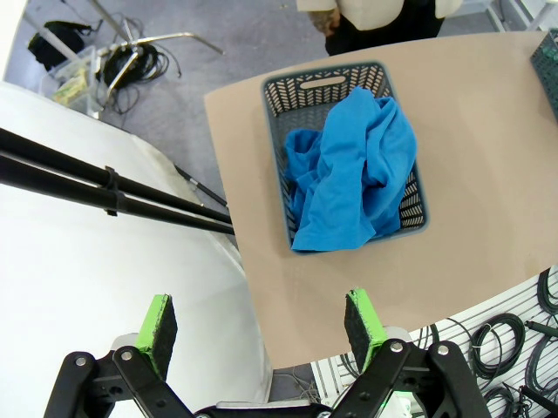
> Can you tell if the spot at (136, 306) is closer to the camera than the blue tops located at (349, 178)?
no
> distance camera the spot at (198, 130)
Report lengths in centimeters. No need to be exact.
It's roughly 160 centimeters from the lens.
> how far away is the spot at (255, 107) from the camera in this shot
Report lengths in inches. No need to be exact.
Estimated at 25 inches.
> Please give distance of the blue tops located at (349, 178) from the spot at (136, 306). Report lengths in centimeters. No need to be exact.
Just about 52 centimeters.
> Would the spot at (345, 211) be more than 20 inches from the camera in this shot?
no
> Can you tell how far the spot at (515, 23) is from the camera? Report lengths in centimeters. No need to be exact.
Approximately 149 centimeters.
